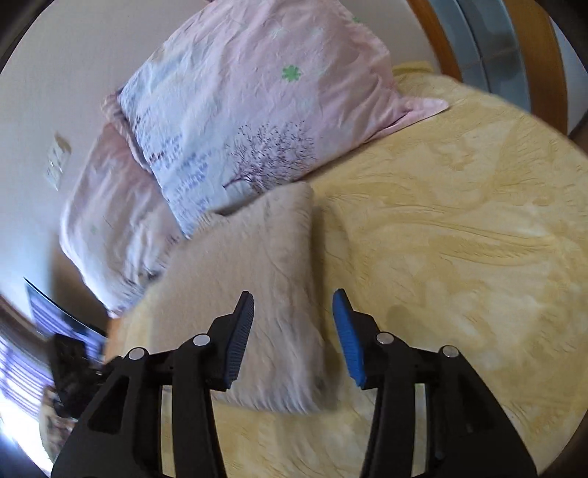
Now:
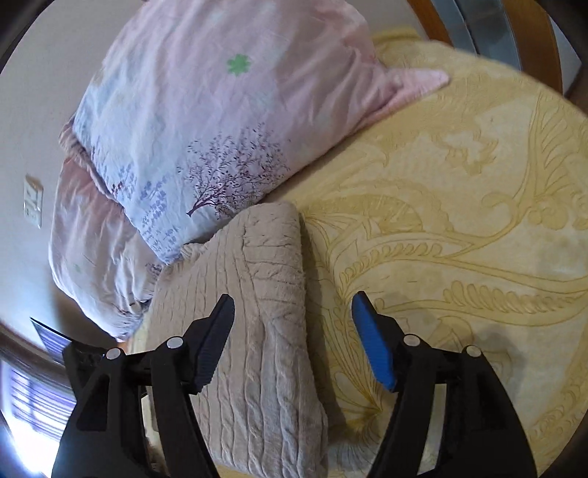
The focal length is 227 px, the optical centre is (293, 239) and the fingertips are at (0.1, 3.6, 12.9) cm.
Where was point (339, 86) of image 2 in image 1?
[363, 103]
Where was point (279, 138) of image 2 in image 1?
[313, 134]
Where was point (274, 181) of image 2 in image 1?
[303, 169]
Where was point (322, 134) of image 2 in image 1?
[346, 137]
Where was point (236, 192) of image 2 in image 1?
[270, 173]
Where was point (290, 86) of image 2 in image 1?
[328, 97]
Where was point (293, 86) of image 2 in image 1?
[329, 97]
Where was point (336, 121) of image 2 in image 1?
[357, 129]
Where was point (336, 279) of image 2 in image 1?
[349, 236]
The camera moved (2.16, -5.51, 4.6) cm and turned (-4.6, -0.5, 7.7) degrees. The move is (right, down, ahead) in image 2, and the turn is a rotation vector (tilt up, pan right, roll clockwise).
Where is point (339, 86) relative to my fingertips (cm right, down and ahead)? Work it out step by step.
In image 1: (363, 103)
Lens distortion: too large to triangulate
Depth by eye ≈ 18.1 cm
Right of the camera ≈ 4.5 cm
Down from the camera ≈ -14.8 cm
From the fingertips = (right, down, depth) - fingertips = (4.5, -14.8, 18.1) - (0.1, 3.6, 12.9) = (4.4, -18.4, 5.2) cm
Would the fingertips close on that exact spot? no
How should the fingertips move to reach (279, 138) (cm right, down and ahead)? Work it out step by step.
In image 1: (313, 134)
Lens distortion: too large to triangulate
Depth by eye ≈ 19.8 cm
Right of the camera ≈ -1.3 cm
Down from the camera ≈ -9.4 cm
From the fingertips = (right, down, depth) - fingertips = (-1.3, -9.4, 19.8) - (0.1, 3.6, 12.9) = (-1.4, -13.0, 6.9) cm
Would the fingertips close on that exact spot? no
